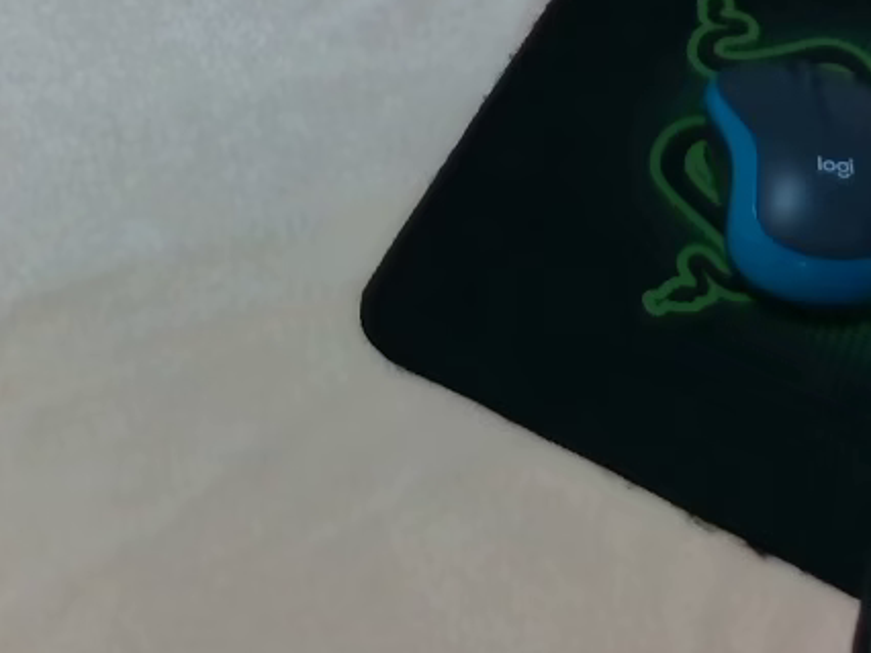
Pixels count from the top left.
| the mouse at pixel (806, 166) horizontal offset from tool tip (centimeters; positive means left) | -15.2 |
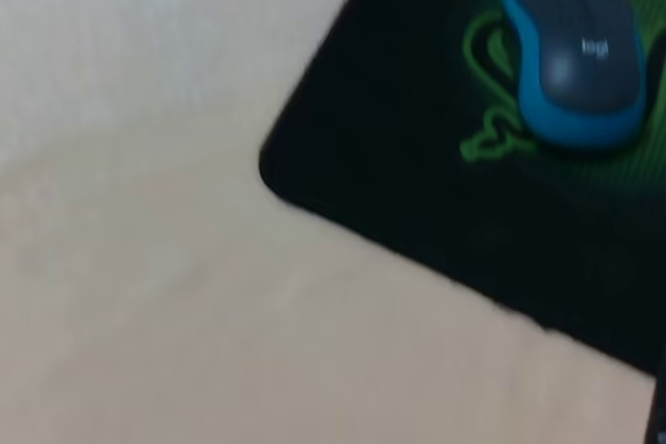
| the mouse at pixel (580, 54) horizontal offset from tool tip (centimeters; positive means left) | -13.6 |
